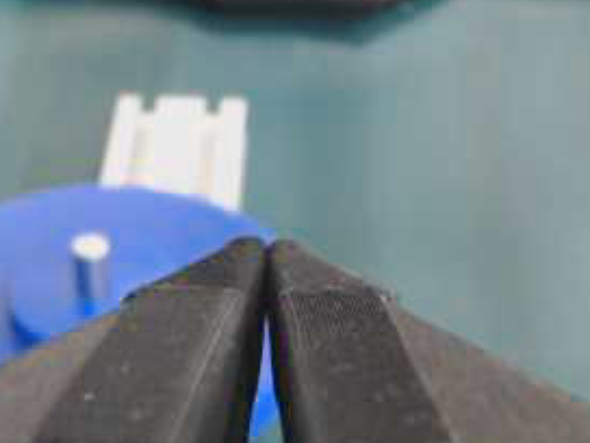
Comparing the surface at (87, 211) and the surface at (226, 66), the smaller distance from the camera belongs to the surface at (87, 211).
Comparing the surface at (220, 287) and the surface at (569, 207), the smaller distance from the camera belongs to the surface at (220, 287).
Comparing the surface at (565, 179) and the surface at (391, 348), the smaller distance from the camera belongs to the surface at (391, 348).
The camera is separated from the surface at (302, 55) by 74.6 cm.
